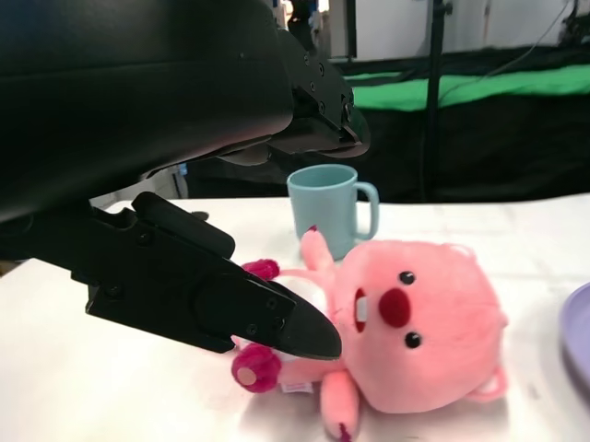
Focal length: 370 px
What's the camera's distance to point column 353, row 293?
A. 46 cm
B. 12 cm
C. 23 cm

C

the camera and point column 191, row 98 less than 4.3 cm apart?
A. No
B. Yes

A

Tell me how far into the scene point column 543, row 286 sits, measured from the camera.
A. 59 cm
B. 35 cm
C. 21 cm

B

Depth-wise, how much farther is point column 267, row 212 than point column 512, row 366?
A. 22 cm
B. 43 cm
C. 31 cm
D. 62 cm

C

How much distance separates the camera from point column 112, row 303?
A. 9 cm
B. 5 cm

A

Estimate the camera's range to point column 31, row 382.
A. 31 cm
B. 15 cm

A

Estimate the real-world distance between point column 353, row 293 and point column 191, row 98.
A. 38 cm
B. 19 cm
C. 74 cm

B

